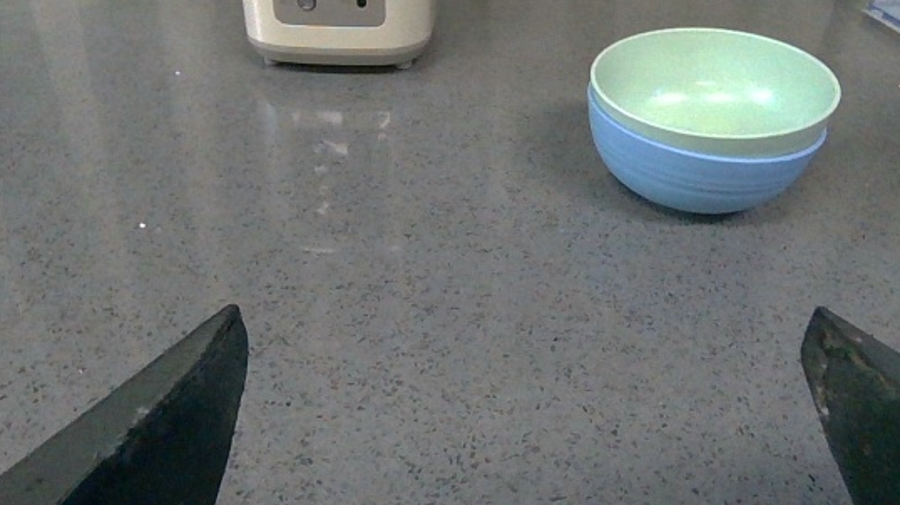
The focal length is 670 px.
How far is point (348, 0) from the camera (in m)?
0.499
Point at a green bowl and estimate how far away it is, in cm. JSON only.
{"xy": [703, 89], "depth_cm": 44.4}
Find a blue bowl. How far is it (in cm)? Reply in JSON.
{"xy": [669, 176], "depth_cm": 35.6}
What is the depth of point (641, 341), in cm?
30.2
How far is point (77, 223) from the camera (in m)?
0.361
